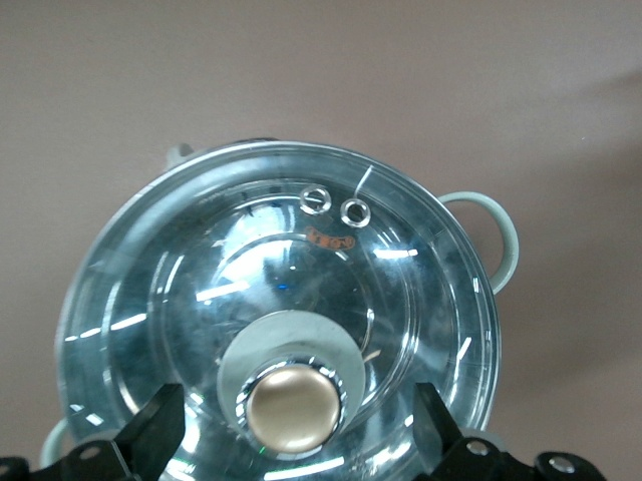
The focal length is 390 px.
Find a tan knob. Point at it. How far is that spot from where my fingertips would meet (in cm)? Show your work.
Where the fingertips would meet: pixel (299, 391), depth ≈ 16.4 cm
Tan knob: pixel (294, 406), depth ≈ 15.9 cm
Forward = object depth - fingertip depth = 15.9 - 16.4 = -0.5 cm
Right of the fingertips ≈ -0.2 cm
Down from the fingertips ≈ 0.4 cm
Total distance = sqrt(forward^2 + right^2 + down^2) = sqrt((-0.5)^2 + (-0.2)^2 + 0.4^2) = 0.7 cm
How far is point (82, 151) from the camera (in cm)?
32.6
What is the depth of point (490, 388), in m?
0.226
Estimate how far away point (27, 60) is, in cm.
31.8
